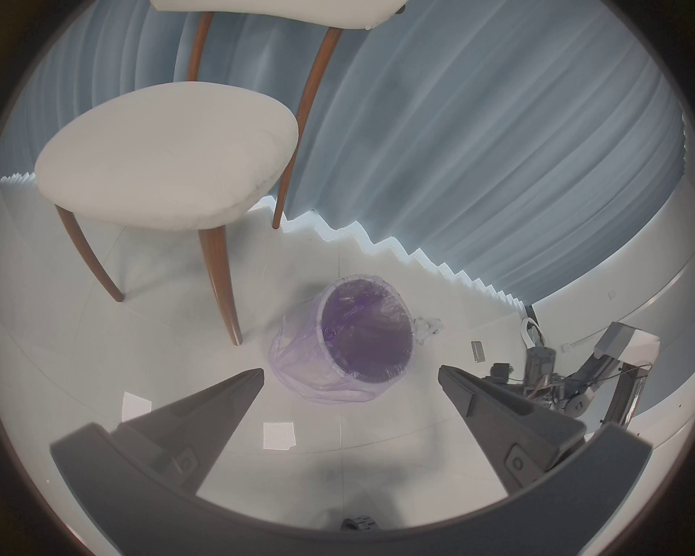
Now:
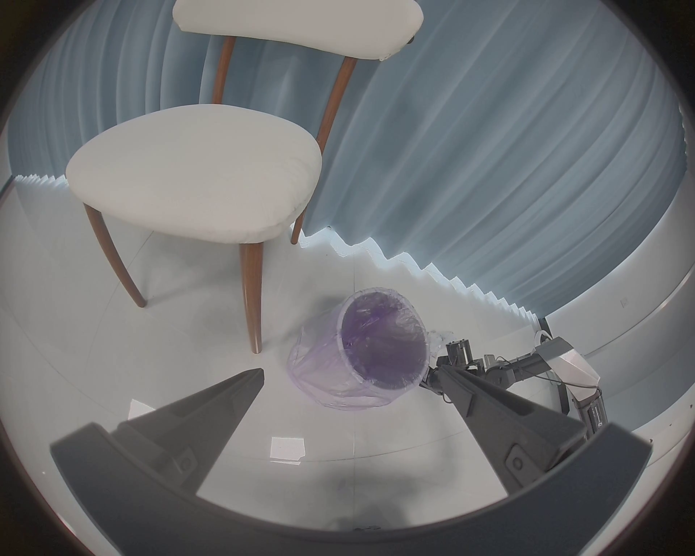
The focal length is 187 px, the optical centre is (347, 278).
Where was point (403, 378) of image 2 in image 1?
[388, 370]
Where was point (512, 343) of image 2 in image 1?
[498, 329]
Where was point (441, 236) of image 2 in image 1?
[429, 221]
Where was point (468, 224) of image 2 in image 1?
[458, 210]
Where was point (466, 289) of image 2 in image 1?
[454, 275]
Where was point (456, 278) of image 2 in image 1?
[444, 264]
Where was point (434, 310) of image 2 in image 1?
[421, 296]
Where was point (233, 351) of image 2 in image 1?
[213, 343]
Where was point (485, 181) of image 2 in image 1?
[477, 165]
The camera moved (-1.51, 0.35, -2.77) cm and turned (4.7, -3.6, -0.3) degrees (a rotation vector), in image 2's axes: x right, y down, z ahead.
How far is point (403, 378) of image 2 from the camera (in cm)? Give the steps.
Same point in image 1: (388, 370)
Lens distortion: too large to triangulate
Depth by eye ≈ 34.5 cm
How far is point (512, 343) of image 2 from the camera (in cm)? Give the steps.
Same point in image 1: (498, 329)
Lens distortion: too large to triangulate
Depth by eye ≈ 100.5 cm
